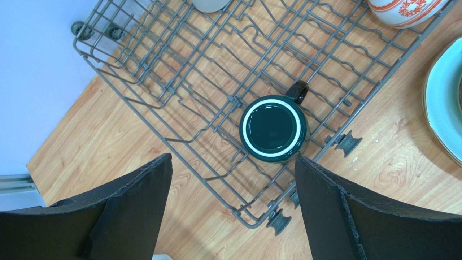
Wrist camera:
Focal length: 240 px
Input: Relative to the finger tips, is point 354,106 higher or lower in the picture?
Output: Point 354,106 is higher in the picture.
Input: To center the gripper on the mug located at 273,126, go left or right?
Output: That's right.
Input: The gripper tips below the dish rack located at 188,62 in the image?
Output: Yes.
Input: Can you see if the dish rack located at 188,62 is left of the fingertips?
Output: yes
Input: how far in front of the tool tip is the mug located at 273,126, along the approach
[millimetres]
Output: About 104 mm along the axis.
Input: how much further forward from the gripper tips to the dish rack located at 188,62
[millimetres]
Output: The dish rack located at 188,62: 298 mm.
